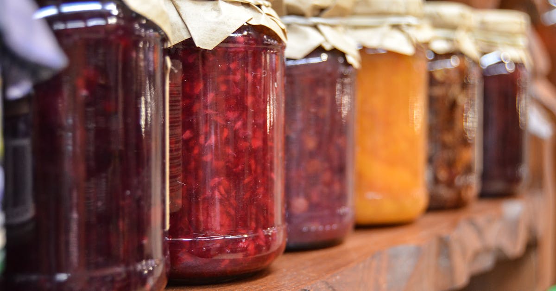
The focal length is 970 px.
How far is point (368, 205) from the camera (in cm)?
58.7
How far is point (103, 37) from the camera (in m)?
0.38
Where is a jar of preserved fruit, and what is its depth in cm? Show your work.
Position in the image: (503, 99)
Endpoints: (502, 10), (505, 194)
Span in pixels = √((505 - 502)² + (194 - 10)²) = 184 px
Physical span ≈ 14.2 cm
Distance from the camera = focal length · physical span / span in pixels = 970 · 14.2 / 184 = 74.9 cm
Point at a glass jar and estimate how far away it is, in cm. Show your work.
Position in the image: (229, 158)
Endpoints: (220, 278), (238, 28)
Span in pixels = √((238 - 220)² + (278 - 28)²) = 251 px
Physical span ≈ 11.3 cm
Distance from the camera = focal length · physical span / span in pixels = 970 · 11.3 / 251 = 43.7 cm
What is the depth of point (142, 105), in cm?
39.4
